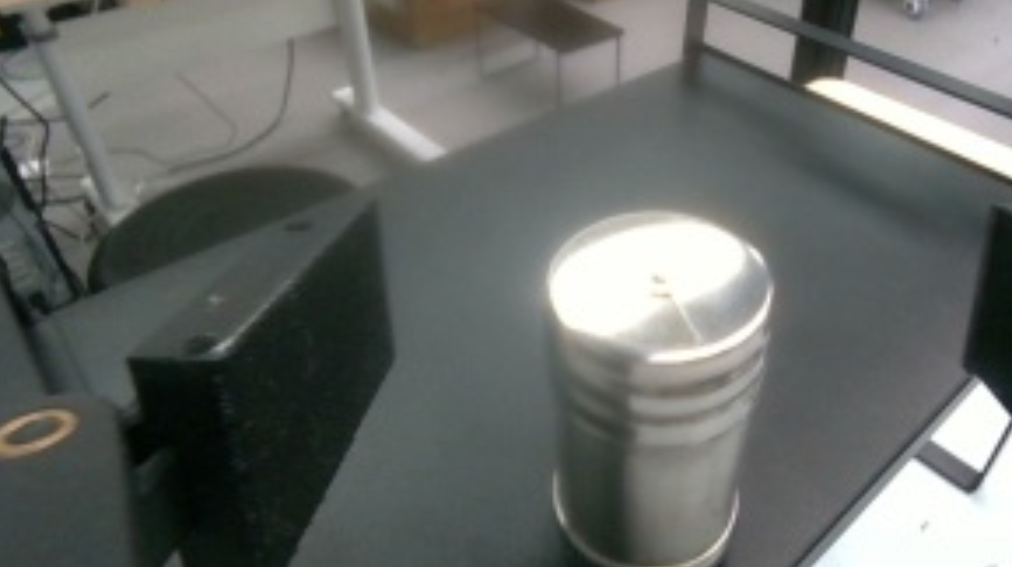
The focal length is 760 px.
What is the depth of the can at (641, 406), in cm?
13.6
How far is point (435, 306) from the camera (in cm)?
23.8
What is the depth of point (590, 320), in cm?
12.4
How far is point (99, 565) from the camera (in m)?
0.047
